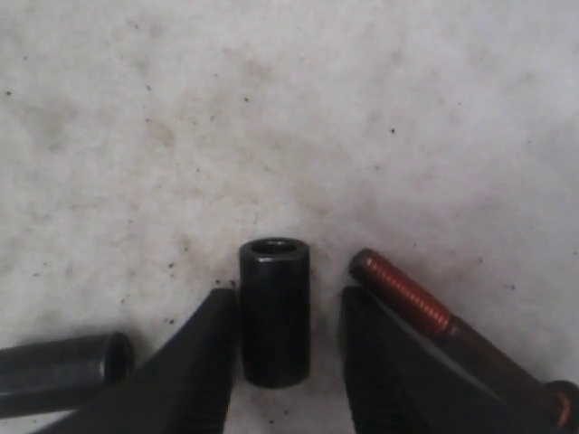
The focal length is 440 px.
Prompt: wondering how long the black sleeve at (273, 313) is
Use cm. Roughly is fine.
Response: 4cm

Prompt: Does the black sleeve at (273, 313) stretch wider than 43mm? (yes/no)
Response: no

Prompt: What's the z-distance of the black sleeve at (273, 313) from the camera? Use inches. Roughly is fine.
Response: 4in

